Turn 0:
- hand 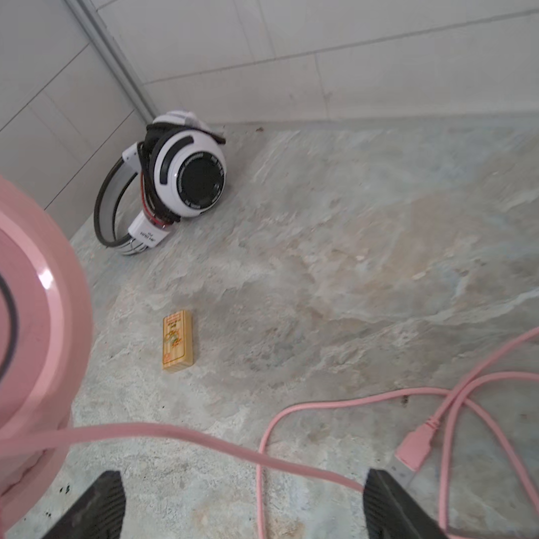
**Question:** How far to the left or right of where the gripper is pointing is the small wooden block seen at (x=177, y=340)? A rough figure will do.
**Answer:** 63 mm to the left

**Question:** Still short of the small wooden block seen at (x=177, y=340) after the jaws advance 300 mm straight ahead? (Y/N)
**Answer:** N

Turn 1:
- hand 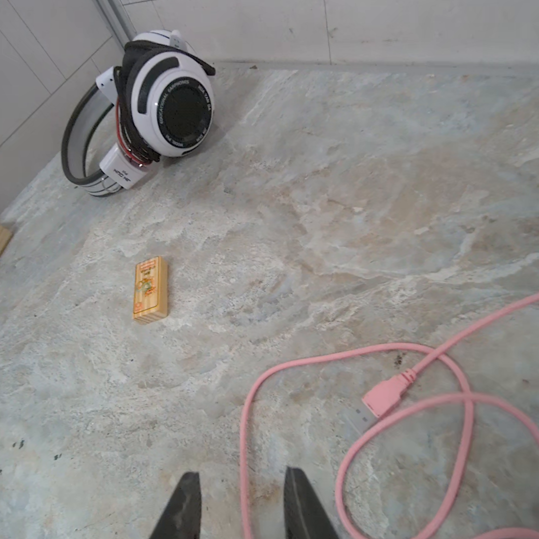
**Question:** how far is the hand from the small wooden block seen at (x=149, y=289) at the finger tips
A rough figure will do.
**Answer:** 241 mm

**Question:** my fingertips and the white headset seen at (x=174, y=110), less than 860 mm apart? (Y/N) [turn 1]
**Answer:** Y

